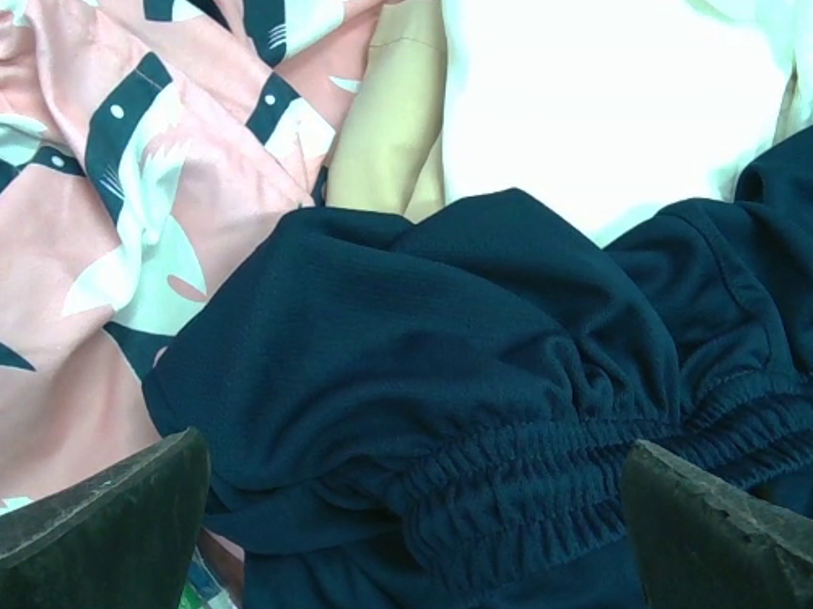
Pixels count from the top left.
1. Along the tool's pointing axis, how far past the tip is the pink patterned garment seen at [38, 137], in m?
The pink patterned garment seen at [38, 137]: 0.131 m.
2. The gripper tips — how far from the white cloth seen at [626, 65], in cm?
Roughly 22.1 cm.
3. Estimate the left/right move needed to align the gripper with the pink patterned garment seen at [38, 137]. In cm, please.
12.9 cm to the left to line up with the pink patterned garment seen at [38, 137].
